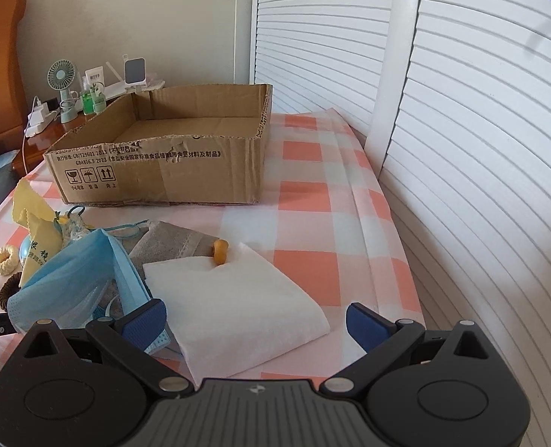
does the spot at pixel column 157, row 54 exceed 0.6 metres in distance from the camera yes
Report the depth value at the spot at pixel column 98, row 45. 0.708 metres
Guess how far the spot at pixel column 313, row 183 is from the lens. 0.333 metres
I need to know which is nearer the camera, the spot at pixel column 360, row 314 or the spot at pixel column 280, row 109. the spot at pixel column 360, row 314
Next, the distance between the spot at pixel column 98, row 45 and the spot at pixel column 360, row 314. 1.130 metres
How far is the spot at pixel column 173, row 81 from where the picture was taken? 0.936 metres
